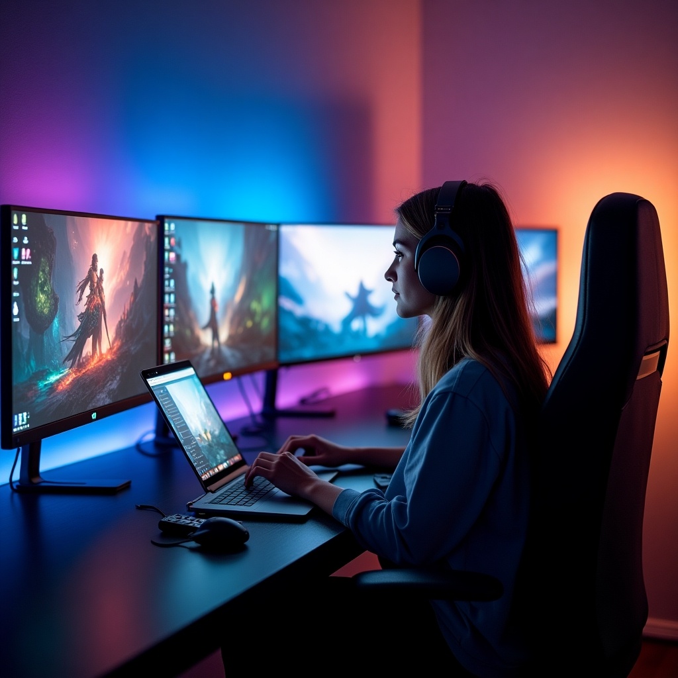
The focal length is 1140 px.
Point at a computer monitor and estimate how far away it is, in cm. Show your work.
Pixel: (336, 296)
Edge pixels: (308, 413), (349, 224)
Span in the image = sqrt((349 - 308)**2 + (413 - 224)**2) = 193 px
Actual span ~ 47.1 cm
Depth = focal length * actual span / span in the image = 1140 * 47.1 / 193 = 278.2 cm
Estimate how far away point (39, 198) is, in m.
2.063
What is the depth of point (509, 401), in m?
1.694
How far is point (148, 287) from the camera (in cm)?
217.3
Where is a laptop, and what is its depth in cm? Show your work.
Pixel: (216, 451)
Edge pixels: (148, 368), (277, 518)
Span in the image = sqrt((277 - 148)**2 + (518 - 368)**2) = 198 px
Actual span ~ 34.2 cm
Depth = focal length * actual span / span in the image = 1140 * 34.2 / 198 = 196.9 cm
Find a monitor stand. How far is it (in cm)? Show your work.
Pixel: (57, 486)
Edge pixels: (21, 469), (128, 486)
Span in the image = sqrt((128 - 21)**2 + (486 - 469)**2) = 108 px
Actual span ~ 18.7 cm
Depth = focal length * actual span / span in the image = 1140 * 18.7 / 108 = 197.4 cm
